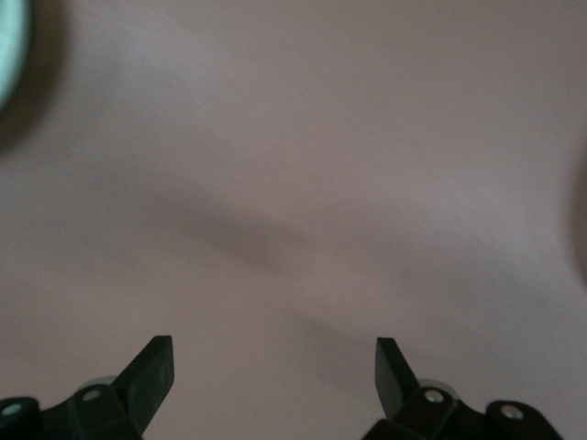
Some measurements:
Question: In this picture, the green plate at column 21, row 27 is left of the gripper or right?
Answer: left

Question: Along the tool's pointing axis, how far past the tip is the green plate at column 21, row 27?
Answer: ~0.050 m

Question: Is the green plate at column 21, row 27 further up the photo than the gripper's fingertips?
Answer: yes

